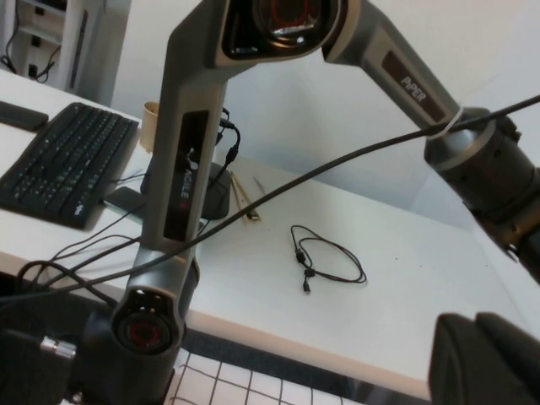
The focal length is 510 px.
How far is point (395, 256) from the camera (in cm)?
102.5
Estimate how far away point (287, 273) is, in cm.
83.7
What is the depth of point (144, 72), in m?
1.174
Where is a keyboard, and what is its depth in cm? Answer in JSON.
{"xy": [62, 159], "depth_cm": 87.2}
